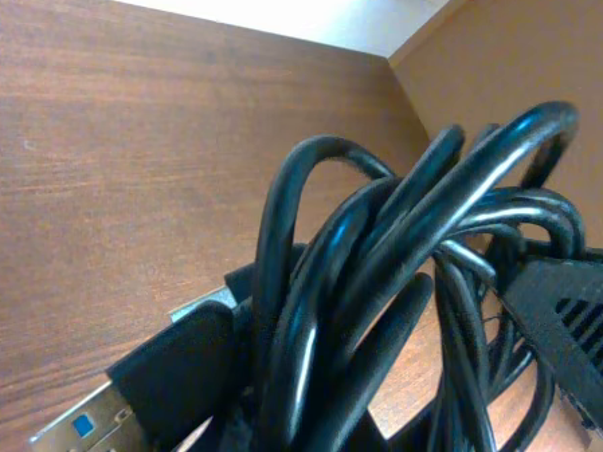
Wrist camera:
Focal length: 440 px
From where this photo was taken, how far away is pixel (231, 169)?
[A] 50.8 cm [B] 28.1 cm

A

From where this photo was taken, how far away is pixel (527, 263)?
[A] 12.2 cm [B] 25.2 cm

A

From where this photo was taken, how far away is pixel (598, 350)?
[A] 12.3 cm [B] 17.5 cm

A

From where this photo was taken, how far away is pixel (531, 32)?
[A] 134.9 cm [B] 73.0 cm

B

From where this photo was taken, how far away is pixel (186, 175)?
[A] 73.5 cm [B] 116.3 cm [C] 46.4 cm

C

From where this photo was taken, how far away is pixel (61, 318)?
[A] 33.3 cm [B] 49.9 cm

A

